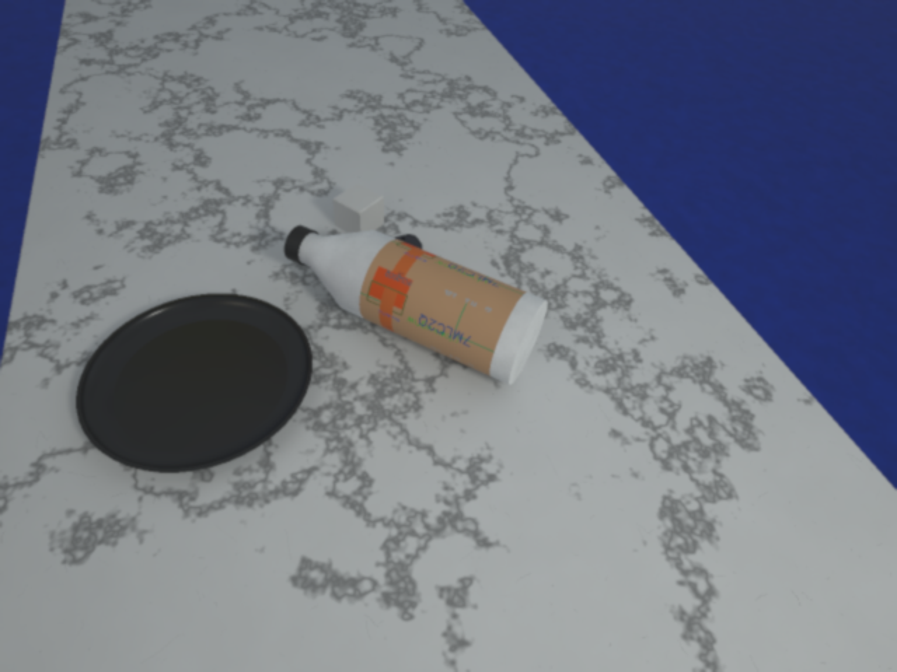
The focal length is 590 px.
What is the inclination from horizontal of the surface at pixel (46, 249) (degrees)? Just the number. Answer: 0
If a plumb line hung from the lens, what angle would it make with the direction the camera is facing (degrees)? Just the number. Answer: 41
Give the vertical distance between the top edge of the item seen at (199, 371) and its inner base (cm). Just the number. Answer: 1.0
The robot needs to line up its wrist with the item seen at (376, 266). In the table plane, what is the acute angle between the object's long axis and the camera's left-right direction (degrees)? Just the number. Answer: 28
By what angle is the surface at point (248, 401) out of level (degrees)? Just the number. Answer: 0
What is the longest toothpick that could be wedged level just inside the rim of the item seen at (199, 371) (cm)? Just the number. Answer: 15.1
